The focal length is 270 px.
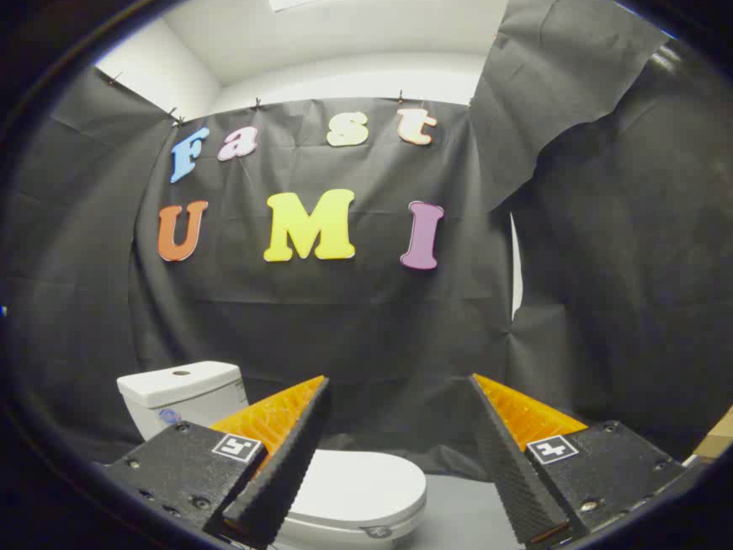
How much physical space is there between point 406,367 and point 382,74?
6.046 ft

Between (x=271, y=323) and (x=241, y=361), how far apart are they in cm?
28.0

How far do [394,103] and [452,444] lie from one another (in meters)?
2.045

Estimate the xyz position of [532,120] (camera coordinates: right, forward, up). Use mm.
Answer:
(521, 625, 594)

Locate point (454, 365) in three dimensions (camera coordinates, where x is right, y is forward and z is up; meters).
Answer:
(0.384, 1.108, -0.466)

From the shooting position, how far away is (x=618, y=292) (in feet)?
1.445

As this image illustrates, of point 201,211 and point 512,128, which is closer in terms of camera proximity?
point 512,128

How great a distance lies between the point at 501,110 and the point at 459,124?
358mm

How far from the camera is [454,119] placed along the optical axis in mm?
1158

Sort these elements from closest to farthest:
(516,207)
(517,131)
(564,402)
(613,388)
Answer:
(613,388)
(564,402)
(517,131)
(516,207)

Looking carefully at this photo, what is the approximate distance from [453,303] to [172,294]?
1360 millimetres

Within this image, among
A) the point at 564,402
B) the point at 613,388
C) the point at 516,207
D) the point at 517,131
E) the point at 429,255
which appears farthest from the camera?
the point at 429,255

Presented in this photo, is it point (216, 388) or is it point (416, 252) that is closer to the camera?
point (216, 388)

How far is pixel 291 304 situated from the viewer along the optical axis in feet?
3.734

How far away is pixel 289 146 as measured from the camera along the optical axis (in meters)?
1.158

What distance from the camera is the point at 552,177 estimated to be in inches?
26.17

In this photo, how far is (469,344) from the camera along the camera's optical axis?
109.0 cm

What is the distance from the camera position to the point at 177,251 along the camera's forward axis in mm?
1116

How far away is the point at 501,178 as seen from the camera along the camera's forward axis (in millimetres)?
893

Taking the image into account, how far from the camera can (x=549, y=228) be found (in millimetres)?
714

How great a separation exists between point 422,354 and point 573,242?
32.48 inches

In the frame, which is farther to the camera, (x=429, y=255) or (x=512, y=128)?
(x=429, y=255)

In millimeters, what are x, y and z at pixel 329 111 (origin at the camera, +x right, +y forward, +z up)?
(-232, 1172, 979)
